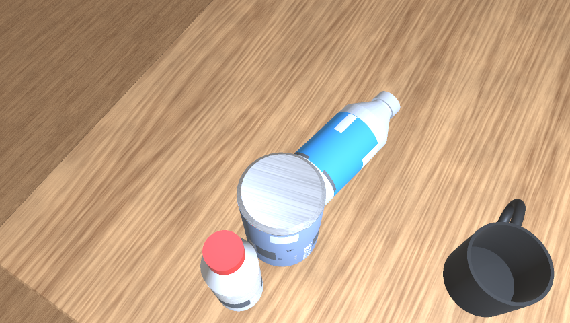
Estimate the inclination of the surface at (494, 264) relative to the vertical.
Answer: Approximately 90°.
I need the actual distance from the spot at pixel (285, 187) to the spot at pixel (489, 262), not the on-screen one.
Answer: Approximately 23.4 cm.
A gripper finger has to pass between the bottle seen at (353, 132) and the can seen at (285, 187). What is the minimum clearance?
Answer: Approximately 0.5 cm.
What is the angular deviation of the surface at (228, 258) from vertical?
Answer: Approximately 90°.
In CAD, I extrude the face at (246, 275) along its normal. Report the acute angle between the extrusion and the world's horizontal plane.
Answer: Approximately 22°.
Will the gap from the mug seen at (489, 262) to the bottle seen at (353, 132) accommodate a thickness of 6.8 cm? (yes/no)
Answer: Yes.
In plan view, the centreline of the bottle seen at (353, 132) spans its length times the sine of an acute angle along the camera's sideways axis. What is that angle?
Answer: Approximately 44°.
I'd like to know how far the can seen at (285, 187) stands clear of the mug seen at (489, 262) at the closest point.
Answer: Approximately 12.8 cm.
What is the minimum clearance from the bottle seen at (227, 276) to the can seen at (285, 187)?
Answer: Approximately 0.9 cm.
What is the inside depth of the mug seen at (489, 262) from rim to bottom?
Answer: Approximately 6.5 cm.
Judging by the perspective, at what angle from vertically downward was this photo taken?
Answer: Approximately 27°.
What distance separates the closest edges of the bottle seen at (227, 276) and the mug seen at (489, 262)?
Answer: Approximately 17.8 cm.
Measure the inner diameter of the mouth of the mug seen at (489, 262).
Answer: Approximately 6.6 cm.
